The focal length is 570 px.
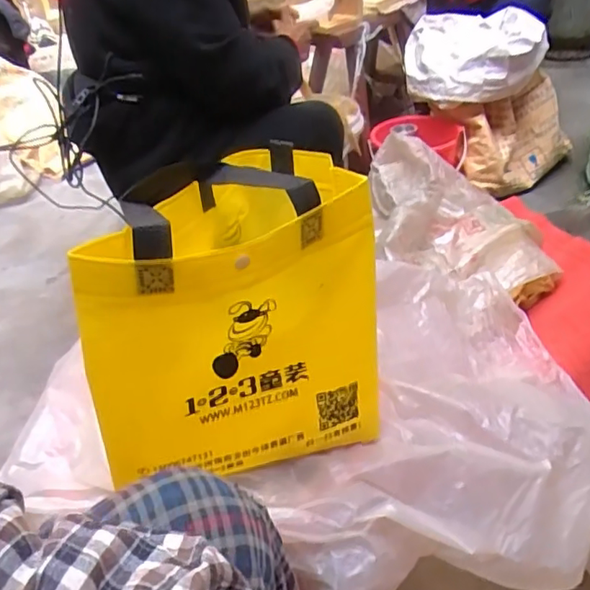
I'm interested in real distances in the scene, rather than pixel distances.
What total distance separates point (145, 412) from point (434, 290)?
531 millimetres

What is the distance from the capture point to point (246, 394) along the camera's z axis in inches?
18.50

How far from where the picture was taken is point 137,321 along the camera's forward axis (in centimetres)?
38.0

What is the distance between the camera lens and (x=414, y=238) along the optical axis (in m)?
1.08

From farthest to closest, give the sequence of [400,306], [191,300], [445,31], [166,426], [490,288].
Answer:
[445,31] > [490,288] > [400,306] > [166,426] > [191,300]

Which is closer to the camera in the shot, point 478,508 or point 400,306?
point 478,508

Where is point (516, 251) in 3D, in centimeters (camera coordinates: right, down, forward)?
(40.7, -8.0, 106.4)

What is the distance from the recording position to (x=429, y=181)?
1049 mm

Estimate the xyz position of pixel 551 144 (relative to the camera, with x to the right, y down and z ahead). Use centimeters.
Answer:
(65.7, -38.6, 148.2)

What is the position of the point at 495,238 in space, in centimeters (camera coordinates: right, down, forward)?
(36.1, -10.1, 103.8)

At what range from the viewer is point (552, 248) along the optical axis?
116.0 cm

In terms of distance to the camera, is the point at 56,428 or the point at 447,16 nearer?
the point at 56,428

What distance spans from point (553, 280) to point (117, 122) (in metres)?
0.83

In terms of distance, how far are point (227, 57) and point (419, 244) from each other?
19.20 inches

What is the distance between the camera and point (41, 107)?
1911 millimetres

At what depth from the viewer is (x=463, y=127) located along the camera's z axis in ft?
4.61

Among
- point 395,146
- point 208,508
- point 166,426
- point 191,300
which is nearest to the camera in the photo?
point 208,508

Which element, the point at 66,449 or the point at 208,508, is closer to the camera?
the point at 208,508

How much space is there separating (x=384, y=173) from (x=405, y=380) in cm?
63.3

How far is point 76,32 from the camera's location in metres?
0.93

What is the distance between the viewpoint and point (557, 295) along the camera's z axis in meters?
1.06

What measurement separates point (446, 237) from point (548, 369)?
0.32 m

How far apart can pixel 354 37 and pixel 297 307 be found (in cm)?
117.2
